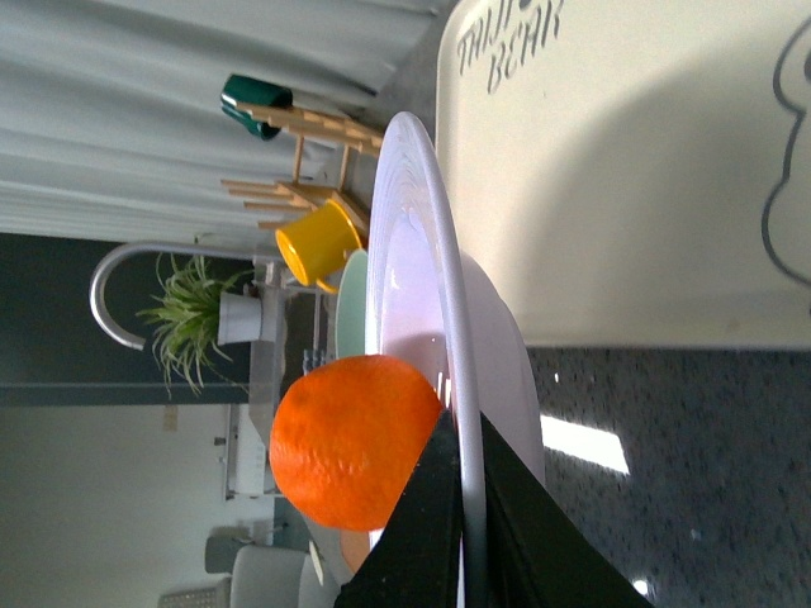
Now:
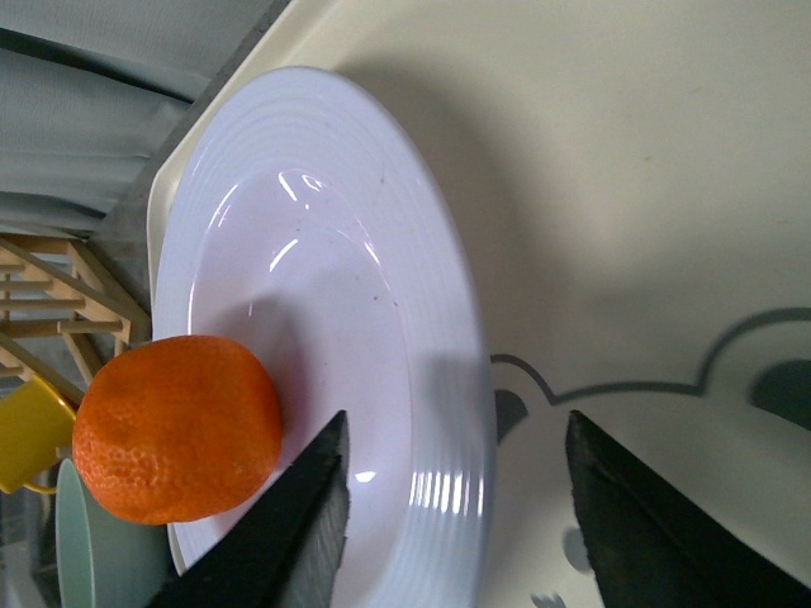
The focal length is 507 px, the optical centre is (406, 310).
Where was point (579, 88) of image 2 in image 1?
out of view
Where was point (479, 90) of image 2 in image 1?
out of view
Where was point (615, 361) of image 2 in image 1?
out of view
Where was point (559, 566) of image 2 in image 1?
out of view
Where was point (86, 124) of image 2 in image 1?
out of view
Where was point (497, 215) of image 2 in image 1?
out of view
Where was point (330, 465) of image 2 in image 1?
on the gripper
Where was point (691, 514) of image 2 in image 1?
on the gripper
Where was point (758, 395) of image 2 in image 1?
out of view
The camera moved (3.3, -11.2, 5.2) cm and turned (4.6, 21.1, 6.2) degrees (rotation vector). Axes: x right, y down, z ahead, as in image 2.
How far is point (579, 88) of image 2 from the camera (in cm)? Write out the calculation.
Match in image 1: out of view, so can't triangulate
Estimated depth ≈ 12.9 cm
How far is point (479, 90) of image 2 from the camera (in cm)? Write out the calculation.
Match in image 1: out of view, so can't triangulate
Estimated depth ≈ 15.3 cm
